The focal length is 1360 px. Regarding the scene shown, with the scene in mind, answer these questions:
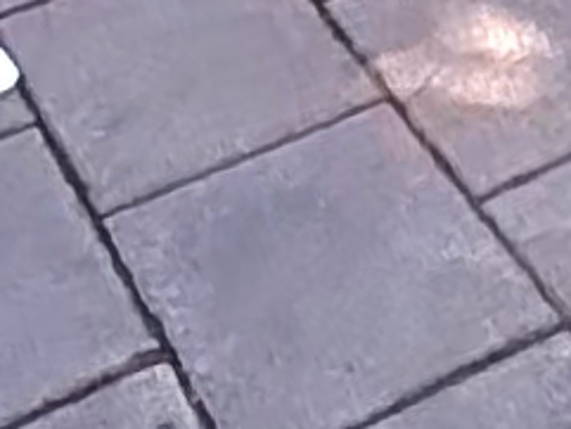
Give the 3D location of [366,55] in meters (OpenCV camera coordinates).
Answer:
(0.064, -0.127, 1.084)

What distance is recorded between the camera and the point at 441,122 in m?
1.040

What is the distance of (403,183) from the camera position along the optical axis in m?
1.003

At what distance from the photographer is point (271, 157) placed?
101.9 centimetres

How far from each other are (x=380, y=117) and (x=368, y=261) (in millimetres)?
134

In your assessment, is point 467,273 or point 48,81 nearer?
point 467,273

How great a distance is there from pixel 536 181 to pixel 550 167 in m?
0.018

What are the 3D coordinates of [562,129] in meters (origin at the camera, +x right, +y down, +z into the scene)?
(0.210, -0.065, 1.024)

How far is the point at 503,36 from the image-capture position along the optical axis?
3.545 feet

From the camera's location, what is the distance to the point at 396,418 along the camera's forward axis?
882 mm

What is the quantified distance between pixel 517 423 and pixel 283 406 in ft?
0.502

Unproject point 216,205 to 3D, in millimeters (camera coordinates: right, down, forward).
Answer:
(-50, -7, 998)

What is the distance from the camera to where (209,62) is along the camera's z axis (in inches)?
42.90

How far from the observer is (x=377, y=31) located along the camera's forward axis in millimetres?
1097

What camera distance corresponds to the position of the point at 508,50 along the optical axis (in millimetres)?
1072

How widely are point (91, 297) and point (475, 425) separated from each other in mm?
284

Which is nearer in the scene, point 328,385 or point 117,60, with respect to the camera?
point 328,385

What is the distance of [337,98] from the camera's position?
3.456ft

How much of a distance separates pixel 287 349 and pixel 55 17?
38.0 centimetres

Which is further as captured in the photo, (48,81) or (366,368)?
(48,81)

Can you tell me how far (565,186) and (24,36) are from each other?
45.5cm
